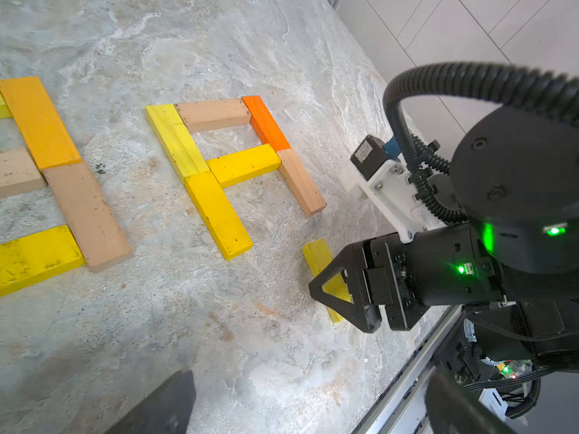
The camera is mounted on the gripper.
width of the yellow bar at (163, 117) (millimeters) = 31
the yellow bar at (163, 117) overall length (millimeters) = 86
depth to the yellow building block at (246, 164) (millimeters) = 296
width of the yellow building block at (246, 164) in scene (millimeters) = 33
